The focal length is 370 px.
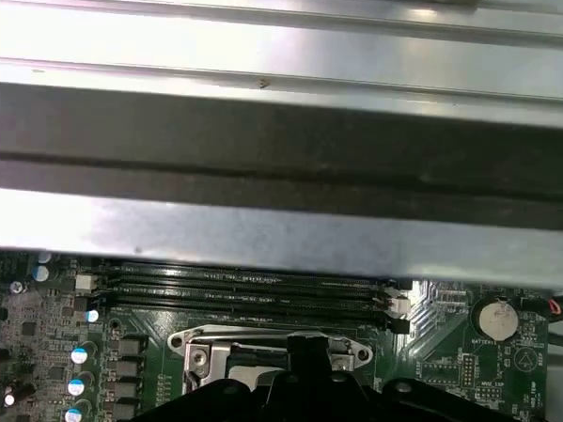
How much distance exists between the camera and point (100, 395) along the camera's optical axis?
184 mm

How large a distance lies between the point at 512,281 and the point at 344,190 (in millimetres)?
63

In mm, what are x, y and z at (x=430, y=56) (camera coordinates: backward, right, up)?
(-222, 90, 93)

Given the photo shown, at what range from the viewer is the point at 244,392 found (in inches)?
4.19

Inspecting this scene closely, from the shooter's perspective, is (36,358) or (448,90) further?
(448,90)

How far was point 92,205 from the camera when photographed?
4.75 inches

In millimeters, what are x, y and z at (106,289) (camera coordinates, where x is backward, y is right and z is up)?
(-181, -85, -38)

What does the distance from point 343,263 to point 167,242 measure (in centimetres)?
5.7

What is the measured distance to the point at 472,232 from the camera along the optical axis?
0.122 m

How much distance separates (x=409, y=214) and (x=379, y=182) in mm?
14

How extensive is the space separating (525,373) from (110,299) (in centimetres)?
21.4

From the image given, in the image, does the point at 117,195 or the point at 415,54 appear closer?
the point at 117,195

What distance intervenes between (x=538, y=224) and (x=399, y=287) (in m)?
0.069

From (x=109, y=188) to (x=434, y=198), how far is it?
10.6 centimetres

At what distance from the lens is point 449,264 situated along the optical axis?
12.2 cm

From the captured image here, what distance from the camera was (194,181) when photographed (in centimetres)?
12.1

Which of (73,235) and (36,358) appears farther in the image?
(36,358)

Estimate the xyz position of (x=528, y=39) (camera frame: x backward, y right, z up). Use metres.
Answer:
(-0.223, 0.150, 0.105)

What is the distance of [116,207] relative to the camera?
0.121 metres

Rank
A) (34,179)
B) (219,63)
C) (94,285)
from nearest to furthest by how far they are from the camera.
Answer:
1. (34,179)
2. (94,285)
3. (219,63)

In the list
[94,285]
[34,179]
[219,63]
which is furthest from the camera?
[219,63]

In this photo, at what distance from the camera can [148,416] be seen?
0.306 ft

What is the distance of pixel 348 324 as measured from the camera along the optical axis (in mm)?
187
